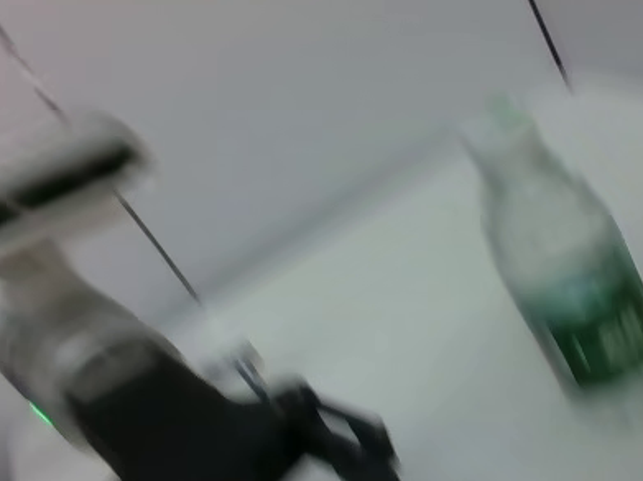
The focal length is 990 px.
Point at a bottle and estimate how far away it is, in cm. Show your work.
Position in the image: (556, 243)
Edges: (507, 284), (617, 229)
Span in the image = sqrt((617 - 507)^2 + (284 - 229)^2) = 123 px
True span: about 5.7 cm
Depth = focal length * true span / span in the image = 990 * 5.7 / 123 = 45.9 cm
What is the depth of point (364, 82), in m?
0.90
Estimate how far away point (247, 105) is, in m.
0.86
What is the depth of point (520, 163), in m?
0.43
